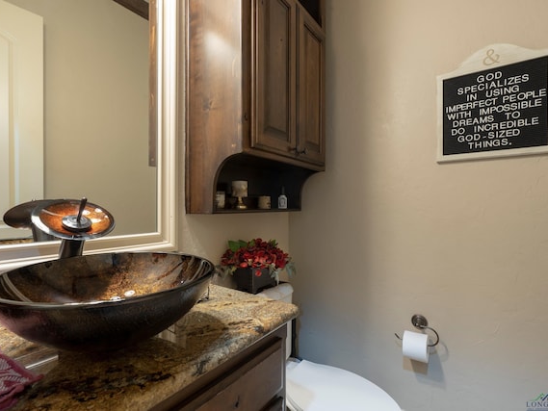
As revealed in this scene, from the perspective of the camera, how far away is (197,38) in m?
1.08

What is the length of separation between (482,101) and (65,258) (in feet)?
5.23

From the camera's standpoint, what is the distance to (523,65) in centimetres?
114

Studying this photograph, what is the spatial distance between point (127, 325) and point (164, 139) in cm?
80

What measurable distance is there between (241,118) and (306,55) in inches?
24.3

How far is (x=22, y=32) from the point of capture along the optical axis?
30.5 inches

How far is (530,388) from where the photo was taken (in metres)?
1.14

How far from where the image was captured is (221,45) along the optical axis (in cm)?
103

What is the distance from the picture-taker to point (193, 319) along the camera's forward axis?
0.66 m

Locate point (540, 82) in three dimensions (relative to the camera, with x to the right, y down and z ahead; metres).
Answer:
(1.01, -0.47, 1.11)

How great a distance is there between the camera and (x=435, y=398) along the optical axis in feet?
4.28

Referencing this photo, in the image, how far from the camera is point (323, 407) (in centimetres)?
106

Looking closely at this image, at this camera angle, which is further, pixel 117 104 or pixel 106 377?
pixel 117 104

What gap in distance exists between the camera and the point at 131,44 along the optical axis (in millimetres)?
1005

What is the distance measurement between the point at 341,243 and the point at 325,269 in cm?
18

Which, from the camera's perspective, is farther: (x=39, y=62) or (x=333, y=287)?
(x=333, y=287)

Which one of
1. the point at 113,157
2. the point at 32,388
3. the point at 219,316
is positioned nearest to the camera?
the point at 32,388

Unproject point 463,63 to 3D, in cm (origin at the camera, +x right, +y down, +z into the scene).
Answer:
(82, -62, 125)

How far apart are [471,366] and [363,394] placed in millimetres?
502

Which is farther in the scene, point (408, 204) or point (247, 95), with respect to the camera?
point (408, 204)

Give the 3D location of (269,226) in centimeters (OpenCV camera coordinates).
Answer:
(-3, 12, 162)

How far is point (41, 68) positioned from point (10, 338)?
2.45 ft

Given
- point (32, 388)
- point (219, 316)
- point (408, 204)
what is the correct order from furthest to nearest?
1. point (408, 204)
2. point (219, 316)
3. point (32, 388)
